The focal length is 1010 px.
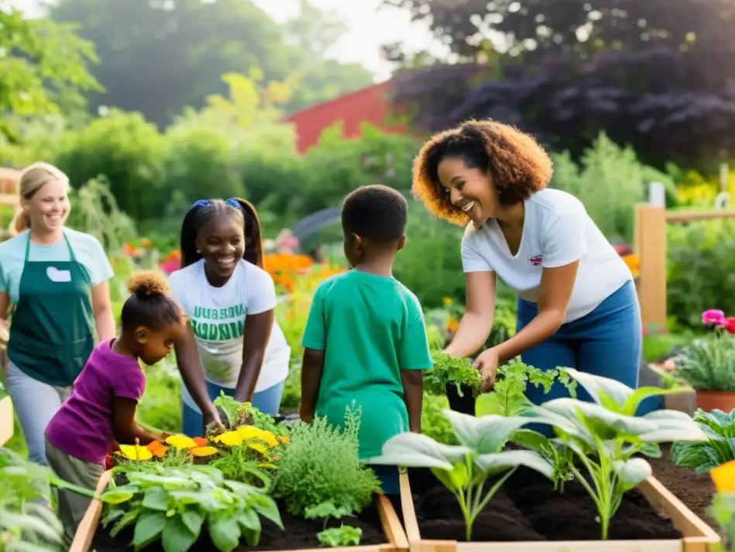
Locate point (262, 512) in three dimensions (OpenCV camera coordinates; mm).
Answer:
(-270, 604, 2580)

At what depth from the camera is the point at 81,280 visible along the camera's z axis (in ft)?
14.4

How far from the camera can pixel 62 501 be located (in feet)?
11.1

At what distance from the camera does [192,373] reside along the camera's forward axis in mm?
3598

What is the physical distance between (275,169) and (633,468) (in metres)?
18.1

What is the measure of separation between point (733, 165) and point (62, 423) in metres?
18.9

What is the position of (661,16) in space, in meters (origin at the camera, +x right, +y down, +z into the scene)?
(5.99, -5.28, 20.50)

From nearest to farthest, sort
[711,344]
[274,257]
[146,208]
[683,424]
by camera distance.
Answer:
[683,424] < [711,344] < [274,257] < [146,208]

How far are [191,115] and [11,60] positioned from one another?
26553mm

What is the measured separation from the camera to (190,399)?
3933 millimetres

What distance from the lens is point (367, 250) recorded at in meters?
3.02

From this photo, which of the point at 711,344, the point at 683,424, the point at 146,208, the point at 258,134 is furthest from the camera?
the point at 258,134

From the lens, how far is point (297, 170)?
788 inches

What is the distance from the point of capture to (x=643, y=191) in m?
11.1

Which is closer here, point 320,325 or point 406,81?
point 320,325

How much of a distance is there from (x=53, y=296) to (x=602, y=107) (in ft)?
51.5

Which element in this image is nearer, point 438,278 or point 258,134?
point 438,278

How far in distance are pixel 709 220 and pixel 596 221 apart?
1.11 meters

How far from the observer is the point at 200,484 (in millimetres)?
2590

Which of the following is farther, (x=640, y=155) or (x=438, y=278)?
(x=640, y=155)

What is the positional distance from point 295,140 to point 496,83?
1000cm

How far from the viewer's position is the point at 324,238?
14661 mm

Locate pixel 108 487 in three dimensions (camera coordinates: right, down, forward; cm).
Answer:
(-73, 59, 283)
